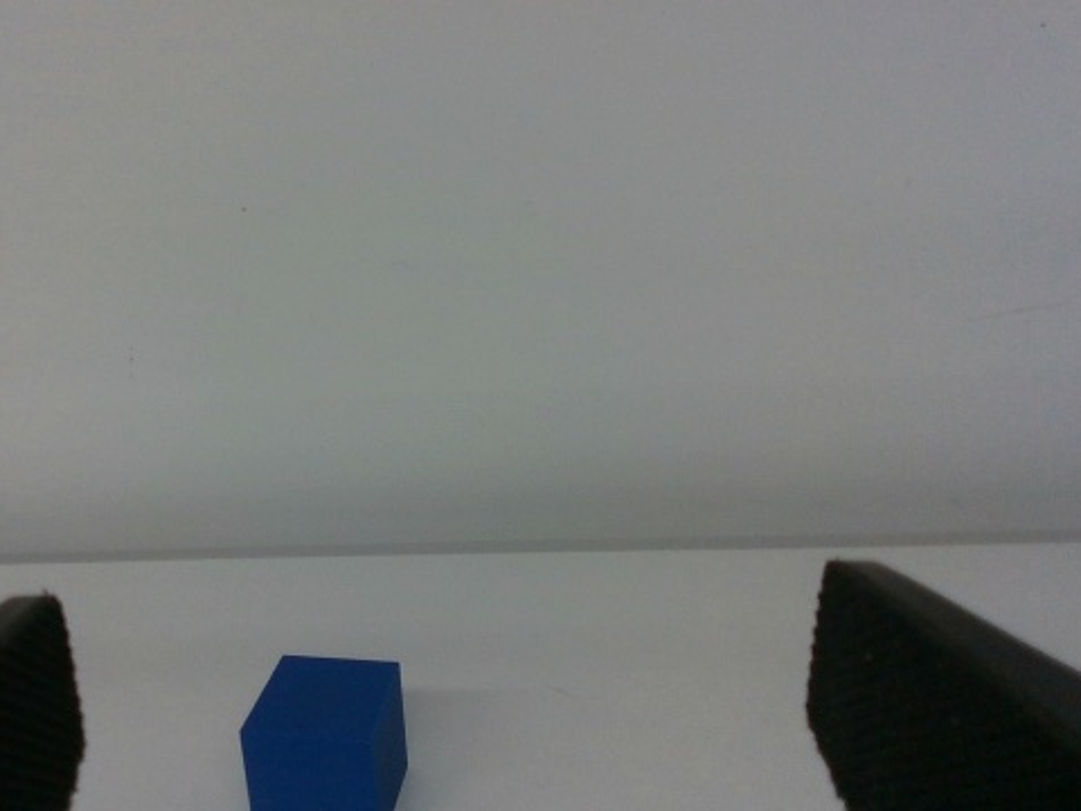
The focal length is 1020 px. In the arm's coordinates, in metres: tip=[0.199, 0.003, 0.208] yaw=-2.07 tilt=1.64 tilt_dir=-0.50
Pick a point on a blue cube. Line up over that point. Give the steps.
Blue cube: pixel (327, 733)
Spot straight below the gripper: below the image
Error right in the image ≈ -0.041 m
Error up in the image ≈ 0.220 m
Image right, in the arm's axes = (cos(yaw), sin(yaw)) = (cos(-2.07), sin(-2.07)) = (-0.479, -0.878)
Image up, in the arm's axes = (-sin(yaw), cos(yaw)) = (0.878, -0.479)
Move = error right · image right + error up · image up = -0.041 · (-0.479, -0.878) + 0.220 · (0.878, -0.479) = (0.213, -0.069) m
New position = tip + move = (0.199, 0.003) + (0.213, -0.069) = (0.412, -0.066) m
Length of the move = √(0.213² + (-0.069)²) = 0.224 m
Lined up to begin with (within 0.02 m)? 0.224 ≥ 0.02, so no
